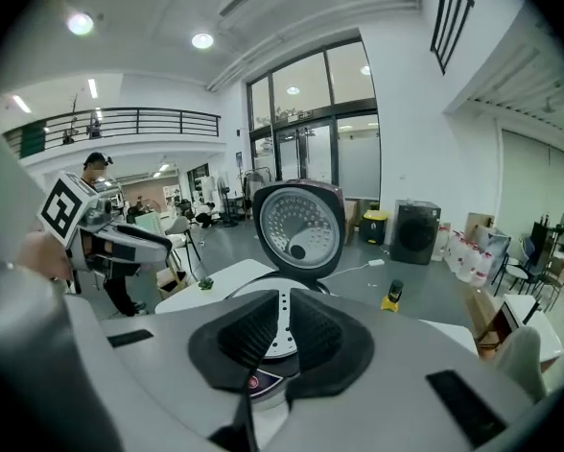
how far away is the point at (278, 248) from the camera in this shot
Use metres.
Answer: 0.45 meters
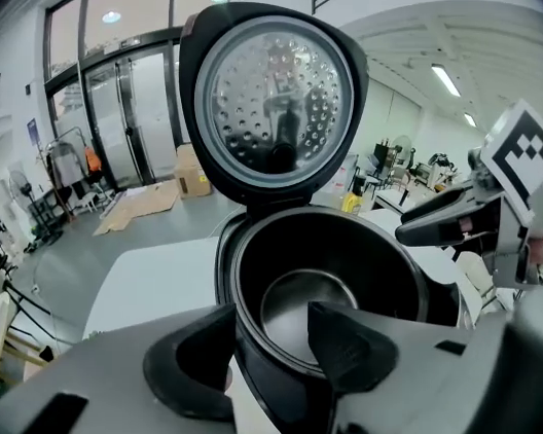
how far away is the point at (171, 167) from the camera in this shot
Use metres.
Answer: 2.58 meters
